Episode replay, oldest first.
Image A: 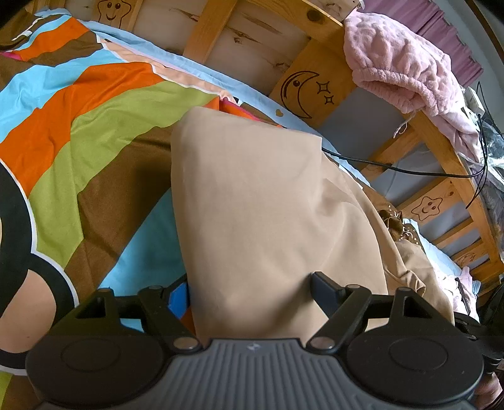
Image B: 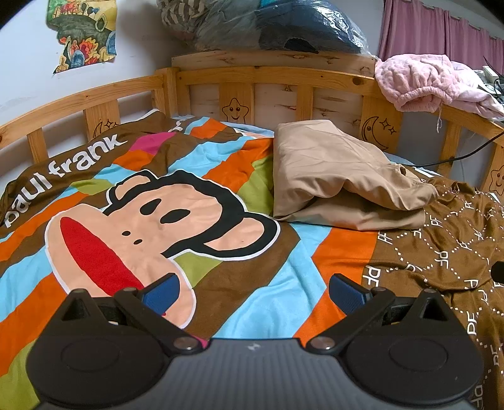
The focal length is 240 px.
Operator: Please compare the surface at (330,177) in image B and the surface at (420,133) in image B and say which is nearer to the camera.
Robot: the surface at (330,177) in image B
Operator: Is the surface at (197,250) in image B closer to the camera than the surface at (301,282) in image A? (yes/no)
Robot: no
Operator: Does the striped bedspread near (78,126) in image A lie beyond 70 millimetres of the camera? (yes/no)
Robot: yes
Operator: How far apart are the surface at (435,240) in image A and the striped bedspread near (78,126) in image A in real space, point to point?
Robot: 902 millimetres
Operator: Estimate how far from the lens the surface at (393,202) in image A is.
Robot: 543 millimetres
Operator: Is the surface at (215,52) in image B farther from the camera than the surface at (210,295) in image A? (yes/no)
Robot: yes
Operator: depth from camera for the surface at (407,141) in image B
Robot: 513 millimetres
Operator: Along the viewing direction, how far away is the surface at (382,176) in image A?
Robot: 484 millimetres
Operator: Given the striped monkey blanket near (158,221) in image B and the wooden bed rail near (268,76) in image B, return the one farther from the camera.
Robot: the wooden bed rail
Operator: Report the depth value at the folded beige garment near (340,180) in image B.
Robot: 289 millimetres
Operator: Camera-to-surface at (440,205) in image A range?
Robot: 480 millimetres
